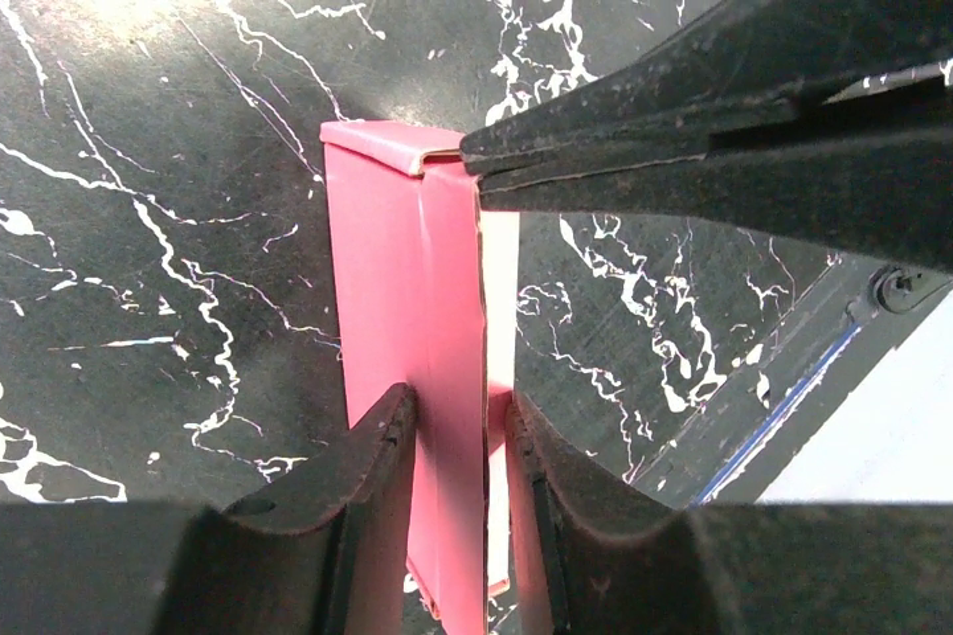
Q1. Is the paper box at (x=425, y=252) on the gripper's line, within 0.02 m? Format: JSON
A1. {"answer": false}

